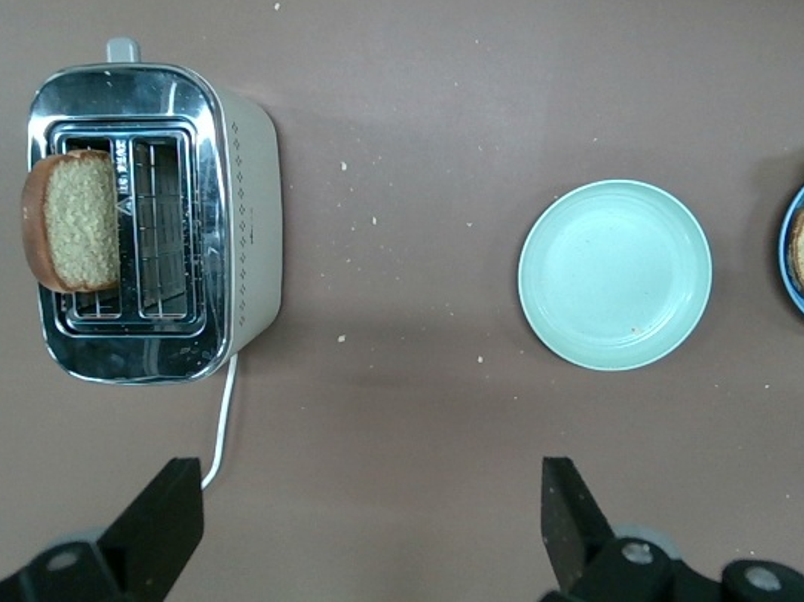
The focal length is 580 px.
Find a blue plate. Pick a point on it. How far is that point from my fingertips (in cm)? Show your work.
Where the fingertips would meet: pixel (374, 469), depth ≈ 16.4 cm
Blue plate: pixel (616, 268), depth ≈ 59.9 cm
Forward = object depth - fingertip depth = 59.9 - 16.4 = 43.5 cm
Right of the fingertips ≈ 22.4 cm
Down from the fingertips ≈ -4.5 cm
Straight-line distance = √(forward² + right² + down²) = √(43.5² + 22.4² + (-4.5)²) = 49.1 cm
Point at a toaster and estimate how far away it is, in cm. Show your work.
Position in the image: (189, 144)
Opposite edges: (146, 62), (169, 381)
Apparent span = √((169 - 146)² + (381 - 62)²) = 320 px
True span ≈ 24.1 cm
Depth = focal length × true span / apparent span = 580 × 24.1 / 320 = 43.7 cm
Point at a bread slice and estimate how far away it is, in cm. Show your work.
Position in the image: (70, 223)
Opposite edges: (65, 154), (73, 292)
Apparent span = √((73 - 65)² + (292 - 154)²) = 138 px
True span ≈ 9.9 cm
Depth = focal length × true span / apparent span = 580 × 9.9 / 138 = 41.6 cm
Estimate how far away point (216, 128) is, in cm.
42.8
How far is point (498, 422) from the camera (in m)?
0.628
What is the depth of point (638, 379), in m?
0.618
